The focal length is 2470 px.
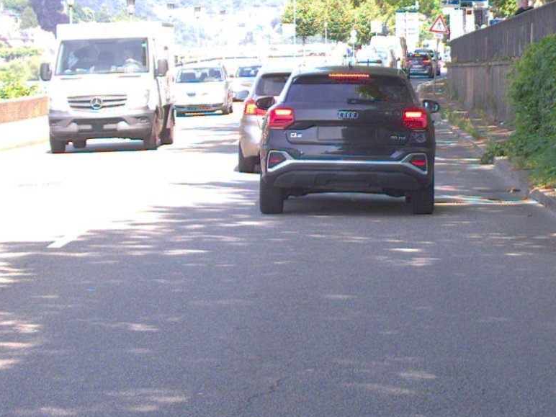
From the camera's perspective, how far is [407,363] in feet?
41.2

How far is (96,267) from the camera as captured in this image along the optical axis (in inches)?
722

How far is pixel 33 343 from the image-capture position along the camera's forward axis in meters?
13.5

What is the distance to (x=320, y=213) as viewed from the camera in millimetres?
24742

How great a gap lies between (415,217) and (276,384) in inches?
494

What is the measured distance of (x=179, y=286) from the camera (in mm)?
16936

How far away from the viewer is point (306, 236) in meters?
21.7

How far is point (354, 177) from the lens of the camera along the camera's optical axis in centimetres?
2432

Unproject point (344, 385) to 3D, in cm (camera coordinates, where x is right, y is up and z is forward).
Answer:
(32, -84, 1179)

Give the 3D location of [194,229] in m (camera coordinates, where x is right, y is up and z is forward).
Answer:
(-0.76, -0.19, 22.49)

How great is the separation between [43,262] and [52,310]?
3.65 m

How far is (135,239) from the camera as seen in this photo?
21.5 metres

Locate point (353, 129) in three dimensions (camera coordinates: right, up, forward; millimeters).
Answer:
(751, 779, 24421)

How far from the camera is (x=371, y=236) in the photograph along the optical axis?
21782mm
